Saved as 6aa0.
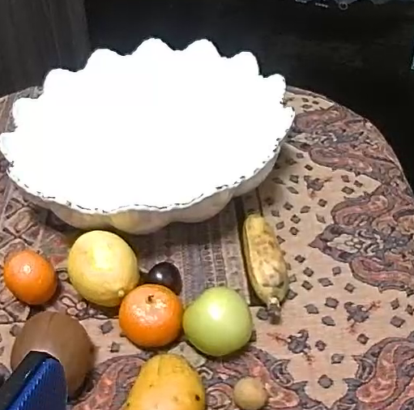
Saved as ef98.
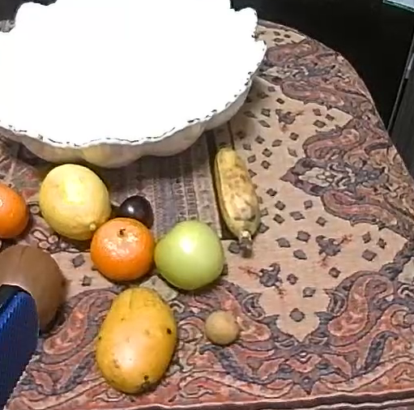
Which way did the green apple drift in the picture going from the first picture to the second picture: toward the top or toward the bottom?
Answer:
toward the top
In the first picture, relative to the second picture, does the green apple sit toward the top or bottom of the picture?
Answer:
bottom
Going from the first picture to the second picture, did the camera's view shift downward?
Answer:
yes
